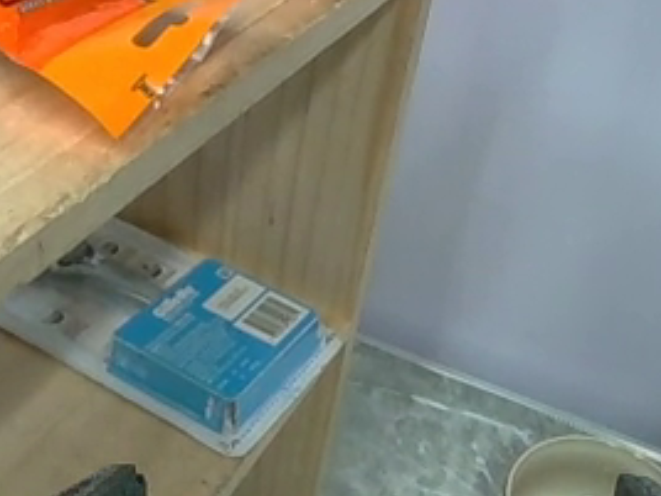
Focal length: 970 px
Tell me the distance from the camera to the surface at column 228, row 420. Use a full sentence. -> From the viewpoint of this photo, the surface at column 228, row 420 is 45.0 cm away.
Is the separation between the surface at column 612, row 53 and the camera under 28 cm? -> No
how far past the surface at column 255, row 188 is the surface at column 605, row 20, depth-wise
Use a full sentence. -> Relative to the camera, the surface at column 605, row 20 is deeper than the surface at column 255, row 188 by 15.5 cm.
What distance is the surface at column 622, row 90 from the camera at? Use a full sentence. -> The surface at column 622, row 90 has a depth from the camera of 68.9 cm.
